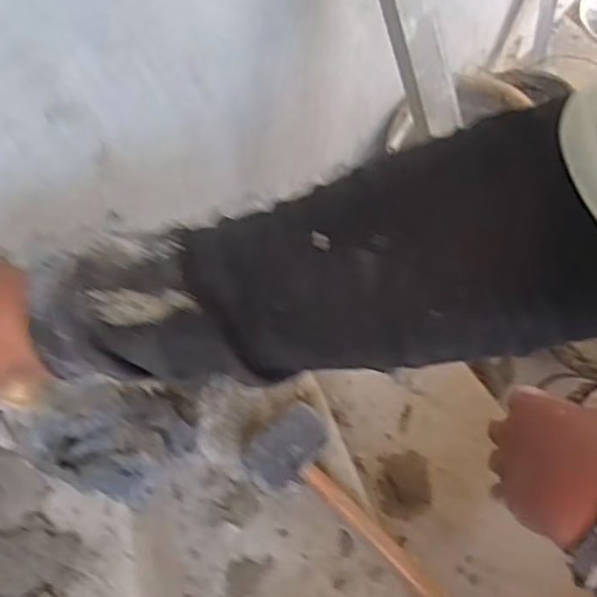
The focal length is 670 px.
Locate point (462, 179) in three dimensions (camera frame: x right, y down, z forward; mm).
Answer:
(73, -53, 300)

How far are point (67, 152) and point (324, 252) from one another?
0.35m

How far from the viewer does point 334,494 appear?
0.78 meters

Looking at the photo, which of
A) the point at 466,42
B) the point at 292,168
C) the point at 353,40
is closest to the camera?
the point at 353,40

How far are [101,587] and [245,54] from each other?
52.3cm

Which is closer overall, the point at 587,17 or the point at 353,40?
the point at 353,40

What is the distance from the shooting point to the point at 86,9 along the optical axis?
471 millimetres

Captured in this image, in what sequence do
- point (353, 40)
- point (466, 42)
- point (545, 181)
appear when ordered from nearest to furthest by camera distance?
point (545, 181) → point (353, 40) → point (466, 42)

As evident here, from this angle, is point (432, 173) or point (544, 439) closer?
point (432, 173)

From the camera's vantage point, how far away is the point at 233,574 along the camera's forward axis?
2.547ft

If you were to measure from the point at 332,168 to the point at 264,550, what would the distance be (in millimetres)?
581

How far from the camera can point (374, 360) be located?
30.5 cm

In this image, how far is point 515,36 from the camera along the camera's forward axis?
5.183ft

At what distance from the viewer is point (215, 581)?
30.63 inches

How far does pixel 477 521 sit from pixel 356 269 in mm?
793

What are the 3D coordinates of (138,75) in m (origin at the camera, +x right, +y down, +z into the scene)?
(-0.132, -0.183, 0.554)

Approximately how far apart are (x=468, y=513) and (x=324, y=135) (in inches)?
22.99

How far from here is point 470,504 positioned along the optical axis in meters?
0.97

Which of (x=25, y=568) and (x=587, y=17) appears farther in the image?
(x=587, y=17)

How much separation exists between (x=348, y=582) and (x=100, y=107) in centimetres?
58.1

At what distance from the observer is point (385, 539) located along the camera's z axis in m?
0.77

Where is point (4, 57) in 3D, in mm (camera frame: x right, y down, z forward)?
(-193, -159, 445)

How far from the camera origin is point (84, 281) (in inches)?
11.08
